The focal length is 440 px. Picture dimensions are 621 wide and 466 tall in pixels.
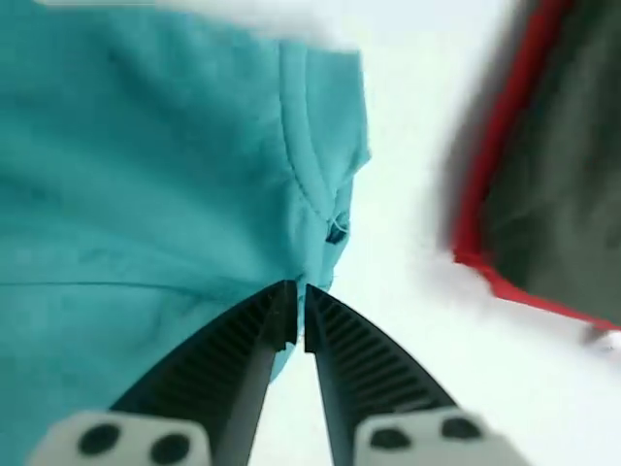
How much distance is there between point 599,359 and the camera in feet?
0.651

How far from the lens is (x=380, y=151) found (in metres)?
0.172

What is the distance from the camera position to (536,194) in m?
0.146

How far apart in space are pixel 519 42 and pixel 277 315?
0.138 m

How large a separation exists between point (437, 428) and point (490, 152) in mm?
119

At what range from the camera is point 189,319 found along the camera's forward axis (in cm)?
16.9

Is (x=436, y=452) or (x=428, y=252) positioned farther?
(x=428, y=252)

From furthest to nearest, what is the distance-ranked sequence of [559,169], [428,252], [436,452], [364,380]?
[428,252]
[559,169]
[364,380]
[436,452]

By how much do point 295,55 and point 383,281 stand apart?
9.3 cm

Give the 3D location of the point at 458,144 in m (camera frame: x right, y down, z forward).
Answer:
(0.055, -0.035, 0.174)

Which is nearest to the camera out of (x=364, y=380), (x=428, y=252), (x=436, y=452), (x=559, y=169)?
(x=436, y=452)

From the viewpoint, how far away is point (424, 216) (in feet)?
0.585

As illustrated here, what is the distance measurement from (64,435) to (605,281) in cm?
16.3

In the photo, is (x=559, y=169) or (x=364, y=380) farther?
(x=559, y=169)

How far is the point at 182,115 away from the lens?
0.494ft

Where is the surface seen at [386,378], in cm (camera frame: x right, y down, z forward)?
(1.4, 3.1, 9.3)

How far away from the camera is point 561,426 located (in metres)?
0.202

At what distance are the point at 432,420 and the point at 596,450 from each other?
0.183 meters

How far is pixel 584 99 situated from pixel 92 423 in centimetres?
16.1

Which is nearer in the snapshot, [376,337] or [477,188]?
[376,337]

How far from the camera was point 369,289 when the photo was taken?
0.182m

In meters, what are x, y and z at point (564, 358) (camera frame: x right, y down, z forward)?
(0.109, 0.056, 0.196)

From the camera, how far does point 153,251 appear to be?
163 mm
